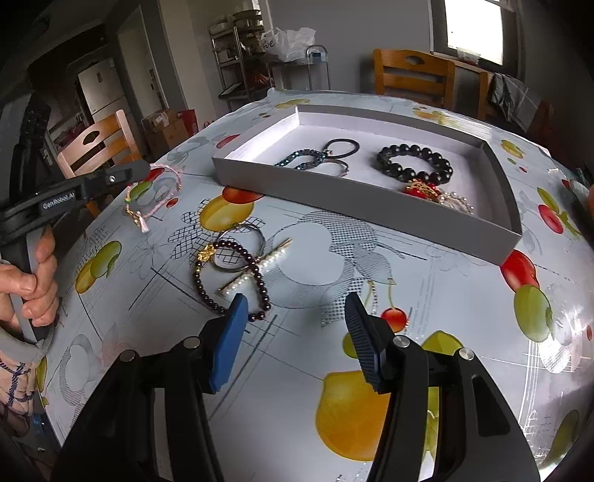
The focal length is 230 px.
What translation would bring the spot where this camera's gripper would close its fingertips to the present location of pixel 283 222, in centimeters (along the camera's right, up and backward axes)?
(-1.0, 5.4, -6.2)

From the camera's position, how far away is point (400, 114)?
358 millimetres

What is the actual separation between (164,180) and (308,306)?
281 mm

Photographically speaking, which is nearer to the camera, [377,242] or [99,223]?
[377,242]

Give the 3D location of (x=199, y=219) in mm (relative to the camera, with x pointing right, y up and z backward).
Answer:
(-94, 24, -212)

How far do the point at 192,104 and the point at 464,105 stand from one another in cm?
226.4

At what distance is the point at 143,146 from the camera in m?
2.568

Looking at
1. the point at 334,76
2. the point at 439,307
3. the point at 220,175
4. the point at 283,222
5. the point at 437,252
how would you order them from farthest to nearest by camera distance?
1. the point at 334,76
2. the point at 220,175
3. the point at 283,222
4. the point at 437,252
5. the point at 439,307

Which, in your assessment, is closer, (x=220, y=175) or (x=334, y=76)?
(x=220, y=175)

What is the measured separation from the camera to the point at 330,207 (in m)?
0.187

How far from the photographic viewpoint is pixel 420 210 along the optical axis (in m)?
0.142

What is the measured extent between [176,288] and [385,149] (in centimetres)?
25.2

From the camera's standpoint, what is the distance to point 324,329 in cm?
12.7

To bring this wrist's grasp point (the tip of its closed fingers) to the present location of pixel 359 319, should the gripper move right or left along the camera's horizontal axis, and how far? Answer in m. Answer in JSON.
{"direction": "right", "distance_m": 0.028}

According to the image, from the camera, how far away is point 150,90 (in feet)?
6.954

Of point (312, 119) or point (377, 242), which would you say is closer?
point (377, 242)

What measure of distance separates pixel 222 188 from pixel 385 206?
0.174 meters

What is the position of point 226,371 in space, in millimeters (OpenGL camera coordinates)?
(-26, -49, -75)

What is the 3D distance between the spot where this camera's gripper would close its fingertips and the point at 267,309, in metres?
0.021

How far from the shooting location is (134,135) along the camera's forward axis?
2.387 m

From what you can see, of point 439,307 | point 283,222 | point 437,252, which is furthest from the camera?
point 283,222

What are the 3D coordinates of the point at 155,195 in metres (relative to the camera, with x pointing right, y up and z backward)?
(-0.187, 0.065, -0.265)

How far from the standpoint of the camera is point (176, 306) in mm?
148

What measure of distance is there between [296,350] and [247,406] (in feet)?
0.145

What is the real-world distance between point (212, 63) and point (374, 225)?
262.6 centimetres

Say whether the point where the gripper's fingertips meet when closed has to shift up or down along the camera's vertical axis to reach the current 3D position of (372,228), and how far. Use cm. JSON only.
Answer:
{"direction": "up", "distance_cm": 4.8}

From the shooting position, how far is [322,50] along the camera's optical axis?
0.857 meters
